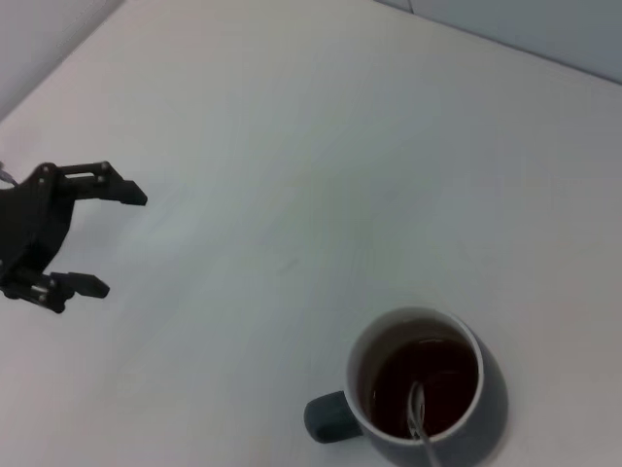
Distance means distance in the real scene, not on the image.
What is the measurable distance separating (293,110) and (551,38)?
0.24 metres

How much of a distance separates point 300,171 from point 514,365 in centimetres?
25.3

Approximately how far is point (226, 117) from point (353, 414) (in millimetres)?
368

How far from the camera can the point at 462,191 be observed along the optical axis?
472mm

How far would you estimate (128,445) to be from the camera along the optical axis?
467mm

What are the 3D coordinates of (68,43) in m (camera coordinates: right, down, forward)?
(-0.326, -0.251, 0.780)

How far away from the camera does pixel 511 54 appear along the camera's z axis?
52.0cm

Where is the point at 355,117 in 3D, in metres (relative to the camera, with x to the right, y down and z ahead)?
(0.035, -0.110, 0.551)

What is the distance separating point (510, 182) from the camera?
1.512 feet

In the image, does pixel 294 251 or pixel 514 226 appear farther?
pixel 294 251

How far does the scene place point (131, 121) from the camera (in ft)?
2.18

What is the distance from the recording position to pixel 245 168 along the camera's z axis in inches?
22.37

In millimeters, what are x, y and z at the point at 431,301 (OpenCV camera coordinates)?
(84, 49, 436)

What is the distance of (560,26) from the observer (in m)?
0.46

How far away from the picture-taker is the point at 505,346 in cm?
40.2

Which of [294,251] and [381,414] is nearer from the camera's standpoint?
[381,414]

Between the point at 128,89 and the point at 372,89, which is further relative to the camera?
the point at 128,89

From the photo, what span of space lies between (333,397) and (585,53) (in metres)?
0.33

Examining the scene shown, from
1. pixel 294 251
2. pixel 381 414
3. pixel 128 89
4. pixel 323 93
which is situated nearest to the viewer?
pixel 381 414

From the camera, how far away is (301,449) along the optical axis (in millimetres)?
417

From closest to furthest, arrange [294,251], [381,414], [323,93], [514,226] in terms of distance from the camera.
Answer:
[381,414] → [514,226] → [294,251] → [323,93]

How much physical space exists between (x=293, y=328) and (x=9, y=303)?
31.4 cm

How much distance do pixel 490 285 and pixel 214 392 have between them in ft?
0.74
